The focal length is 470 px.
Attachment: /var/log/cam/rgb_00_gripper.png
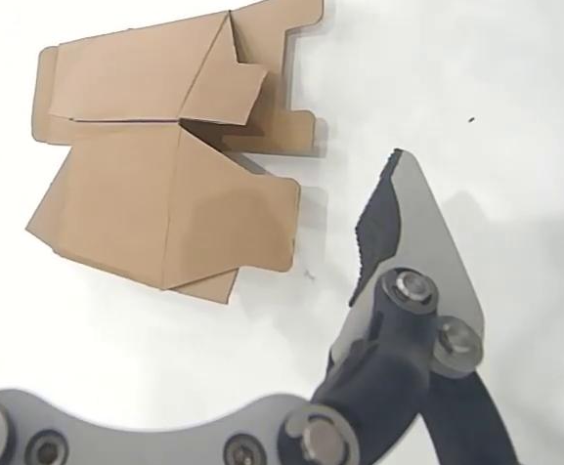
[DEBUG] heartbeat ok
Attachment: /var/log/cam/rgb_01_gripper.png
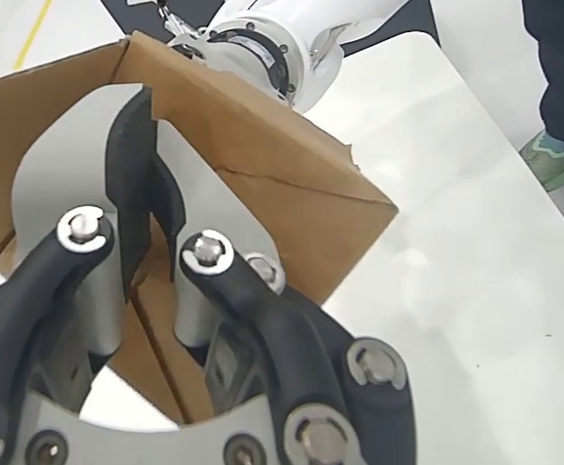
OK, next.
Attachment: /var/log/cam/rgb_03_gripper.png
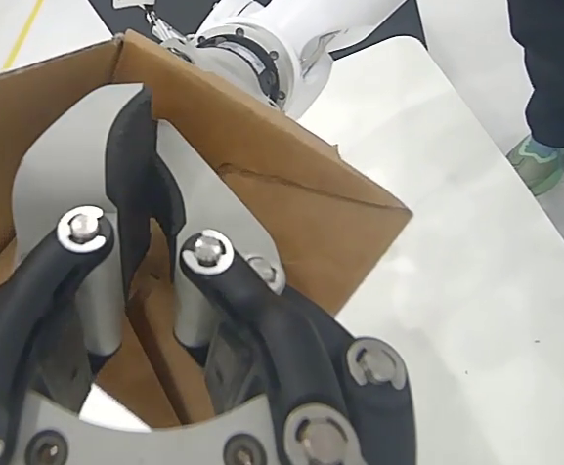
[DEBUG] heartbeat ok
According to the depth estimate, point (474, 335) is 430 mm from the camera.
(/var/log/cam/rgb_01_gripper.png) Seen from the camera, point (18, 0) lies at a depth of 3785 mm.
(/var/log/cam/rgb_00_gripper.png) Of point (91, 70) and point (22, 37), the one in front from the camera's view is point (91, 70).
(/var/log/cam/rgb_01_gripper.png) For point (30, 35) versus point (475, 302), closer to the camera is point (475, 302).
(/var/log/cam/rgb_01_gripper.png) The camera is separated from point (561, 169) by 1202 mm.
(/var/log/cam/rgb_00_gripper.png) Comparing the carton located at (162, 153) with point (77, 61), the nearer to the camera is the carton located at (162, 153).
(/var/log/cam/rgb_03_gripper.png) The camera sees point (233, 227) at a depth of 101 mm.
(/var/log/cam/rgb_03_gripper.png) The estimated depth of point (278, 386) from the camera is 78 mm.
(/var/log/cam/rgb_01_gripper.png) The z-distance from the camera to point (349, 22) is 349 mm.
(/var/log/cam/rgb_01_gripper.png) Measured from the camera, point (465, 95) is 552 mm away.
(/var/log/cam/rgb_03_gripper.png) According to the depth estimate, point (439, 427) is 406 mm from the camera.
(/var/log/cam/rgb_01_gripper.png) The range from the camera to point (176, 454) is 68 mm.
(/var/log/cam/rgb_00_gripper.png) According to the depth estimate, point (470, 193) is 205 mm from the camera.
